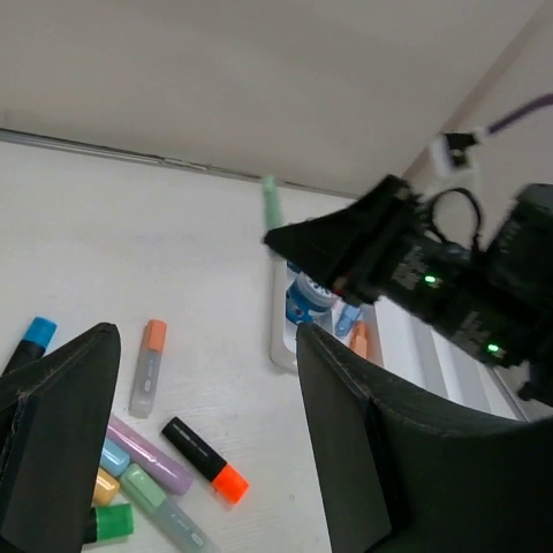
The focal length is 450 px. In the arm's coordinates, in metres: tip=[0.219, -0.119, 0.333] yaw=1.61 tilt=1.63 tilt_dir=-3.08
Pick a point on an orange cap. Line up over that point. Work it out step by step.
Orange cap: pixel (229, 484)
Going straight down, the gripper lands at: (68, 548)
Gap right in the picture ≈ 0.141 m
Gap up in the picture ≈ 0.065 m
Picture right, in the arm's axes = (cos(yaw), sin(yaw)) = (cos(1.61), sin(1.61)) = (-0.039, 0.999)
Picture up, in the arm's axes = (-sin(yaw), cos(yaw)) = (-0.999, -0.039)
Move = gap right × picture right + gap up × picture up = 0.141 × (-0.039, 0.999) + 0.065 × (-0.999, -0.039) = (-0.070, 0.138) m
New position = tip + move = (0.219, -0.119) + (-0.070, 0.138) = (0.149, 0.019) m
Distance to move = √((-0.070)² + 0.138²) = 0.155 m
Lined up before the move (within 0.02 m)? 0.155 ≥ 0.02, so no
